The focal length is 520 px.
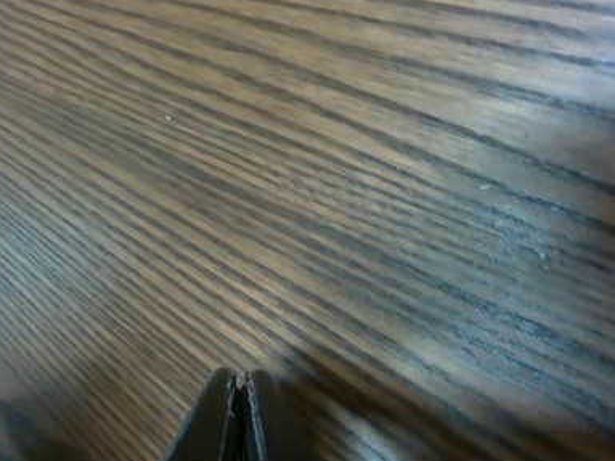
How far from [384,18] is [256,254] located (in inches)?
2.19

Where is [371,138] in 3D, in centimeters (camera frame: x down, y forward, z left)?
(-1.8, 10.4, -1.2)

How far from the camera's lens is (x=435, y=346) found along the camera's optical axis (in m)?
0.098

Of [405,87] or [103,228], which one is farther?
[103,228]

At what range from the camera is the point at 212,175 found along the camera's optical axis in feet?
0.403

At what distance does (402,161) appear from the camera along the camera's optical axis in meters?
0.101

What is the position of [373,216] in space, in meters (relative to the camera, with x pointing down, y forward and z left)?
(-0.003, 0.104, -0.012)

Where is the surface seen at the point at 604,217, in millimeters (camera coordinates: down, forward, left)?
(-2, 86, -45)

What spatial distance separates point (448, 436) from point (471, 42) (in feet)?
0.228

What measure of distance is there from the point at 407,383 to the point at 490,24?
0.215 ft

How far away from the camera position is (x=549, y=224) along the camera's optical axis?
0.089 meters

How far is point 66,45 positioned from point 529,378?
150 millimetres

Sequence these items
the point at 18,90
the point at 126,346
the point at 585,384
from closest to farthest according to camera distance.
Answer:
the point at 585,384
the point at 126,346
the point at 18,90

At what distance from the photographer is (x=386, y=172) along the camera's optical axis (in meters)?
0.102

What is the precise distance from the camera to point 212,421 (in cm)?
7.1

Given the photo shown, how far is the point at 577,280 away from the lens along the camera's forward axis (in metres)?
0.088

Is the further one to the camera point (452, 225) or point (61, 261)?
point (61, 261)

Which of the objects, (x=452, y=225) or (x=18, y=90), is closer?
(x=452, y=225)

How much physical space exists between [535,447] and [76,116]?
0.456 feet

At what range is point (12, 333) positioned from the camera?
16.5cm

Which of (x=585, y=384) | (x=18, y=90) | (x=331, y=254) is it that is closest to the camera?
(x=585, y=384)

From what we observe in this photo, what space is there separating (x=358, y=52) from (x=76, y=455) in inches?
5.35

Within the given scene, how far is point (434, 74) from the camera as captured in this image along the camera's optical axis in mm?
98
